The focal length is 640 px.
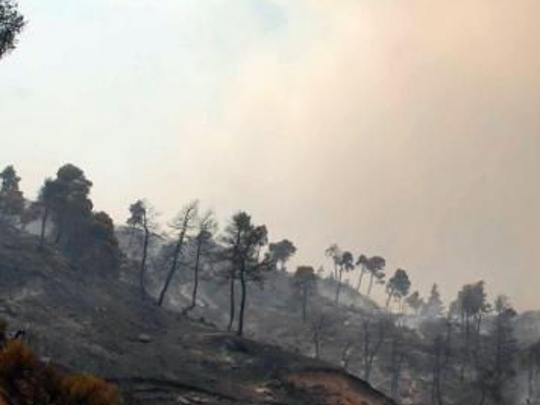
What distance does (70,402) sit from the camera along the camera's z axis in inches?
854

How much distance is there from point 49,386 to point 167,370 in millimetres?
28754

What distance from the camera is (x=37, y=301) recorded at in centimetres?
6580

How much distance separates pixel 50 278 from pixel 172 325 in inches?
634

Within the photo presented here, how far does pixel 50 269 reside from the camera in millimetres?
78096

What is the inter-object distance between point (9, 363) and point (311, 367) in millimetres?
37180

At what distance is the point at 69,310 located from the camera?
65380mm

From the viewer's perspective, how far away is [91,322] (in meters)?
62.6

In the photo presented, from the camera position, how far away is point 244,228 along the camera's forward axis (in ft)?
224

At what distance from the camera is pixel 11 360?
2148 centimetres

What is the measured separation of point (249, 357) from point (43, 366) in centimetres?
3578

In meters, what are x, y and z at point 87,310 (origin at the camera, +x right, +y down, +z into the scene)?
(-18.43, 11.00, 66.53)

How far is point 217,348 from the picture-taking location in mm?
58804

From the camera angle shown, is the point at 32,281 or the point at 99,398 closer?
the point at 99,398

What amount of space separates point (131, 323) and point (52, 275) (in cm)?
1565

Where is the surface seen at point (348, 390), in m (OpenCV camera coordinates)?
(6.73, 16.06, 54.18)

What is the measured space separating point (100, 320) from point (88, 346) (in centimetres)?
978

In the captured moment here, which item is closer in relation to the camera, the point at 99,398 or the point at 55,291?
the point at 99,398

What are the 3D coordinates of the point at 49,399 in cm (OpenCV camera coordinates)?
(-722, 651, 2161)

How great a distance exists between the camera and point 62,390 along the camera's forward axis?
21819mm
